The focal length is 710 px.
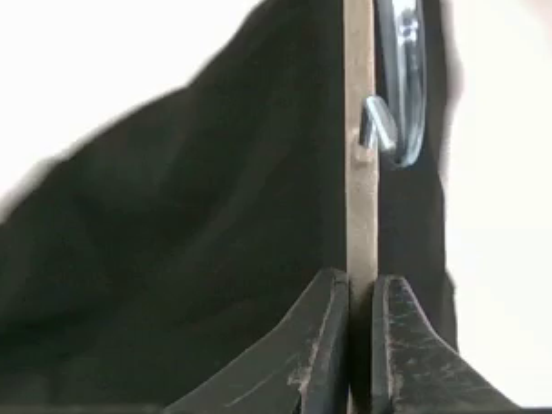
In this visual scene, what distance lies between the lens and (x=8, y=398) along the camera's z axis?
369 millimetres

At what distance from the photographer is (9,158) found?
0.414 m

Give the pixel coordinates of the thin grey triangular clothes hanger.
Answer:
[358, 35]

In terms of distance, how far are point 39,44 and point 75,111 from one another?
0.043 metres

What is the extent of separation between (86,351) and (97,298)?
1.06 inches

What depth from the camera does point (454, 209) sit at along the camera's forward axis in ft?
1.491

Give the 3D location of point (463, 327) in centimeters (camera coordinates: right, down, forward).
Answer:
(12.0, 7.8, 44.3)

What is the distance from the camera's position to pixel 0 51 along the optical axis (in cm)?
42.3

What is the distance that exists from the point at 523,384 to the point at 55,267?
290mm

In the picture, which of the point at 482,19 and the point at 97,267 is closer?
the point at 97,267

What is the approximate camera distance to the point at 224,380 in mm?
91

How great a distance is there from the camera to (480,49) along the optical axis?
0.478 meters

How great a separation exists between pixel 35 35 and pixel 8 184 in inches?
3.42

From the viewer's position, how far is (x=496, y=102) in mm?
473

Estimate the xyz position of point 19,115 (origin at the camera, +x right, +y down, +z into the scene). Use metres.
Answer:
(-0.139, -0.051, 0.419)

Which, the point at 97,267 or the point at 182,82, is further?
the point at 182,82

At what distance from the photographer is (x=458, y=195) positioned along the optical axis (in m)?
0.457
